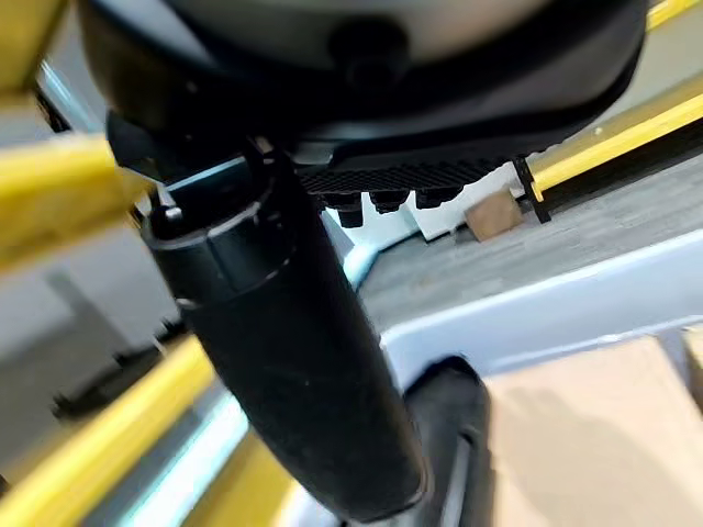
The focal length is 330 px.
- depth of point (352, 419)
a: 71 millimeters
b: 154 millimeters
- a
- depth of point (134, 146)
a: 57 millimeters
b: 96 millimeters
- a
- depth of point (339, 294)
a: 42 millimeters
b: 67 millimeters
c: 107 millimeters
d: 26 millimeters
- b
